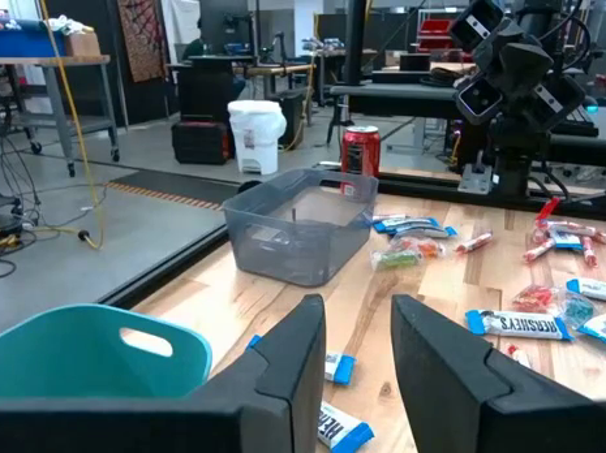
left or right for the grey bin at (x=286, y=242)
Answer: left
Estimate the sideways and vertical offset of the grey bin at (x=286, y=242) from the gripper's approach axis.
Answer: It's 4.9 cm to the left and 10.8 cm down.
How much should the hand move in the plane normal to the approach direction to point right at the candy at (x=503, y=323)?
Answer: The in-plane displacement from the gripper axis to the candy at (x=503, y=323) amounts to 16.3 cm to the right and 15.8 cm down.
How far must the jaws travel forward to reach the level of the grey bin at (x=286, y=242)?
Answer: Roughly 33.8 cm ahead of the tips.
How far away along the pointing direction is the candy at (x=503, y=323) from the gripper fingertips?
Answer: Around 25.3 cm to go.
